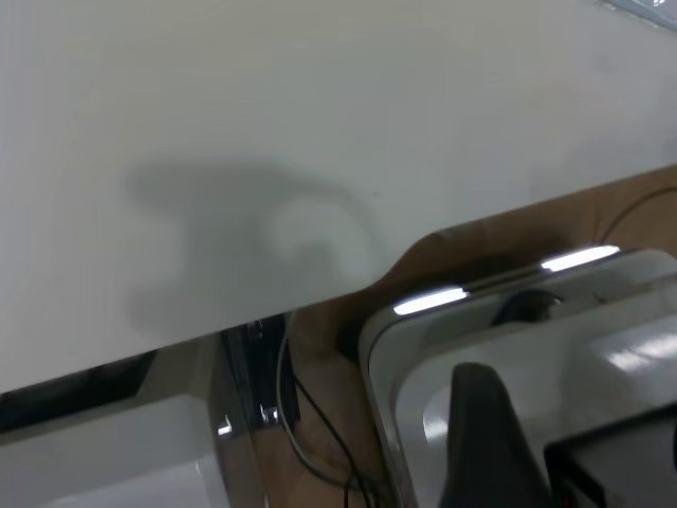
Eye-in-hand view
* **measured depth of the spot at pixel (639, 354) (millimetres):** 818
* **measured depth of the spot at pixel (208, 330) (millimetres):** 437
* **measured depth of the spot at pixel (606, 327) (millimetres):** 813
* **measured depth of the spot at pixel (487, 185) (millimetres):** 455
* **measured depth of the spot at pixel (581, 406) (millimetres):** 815
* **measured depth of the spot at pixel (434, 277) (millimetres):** 1420
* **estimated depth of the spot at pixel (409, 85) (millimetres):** 436
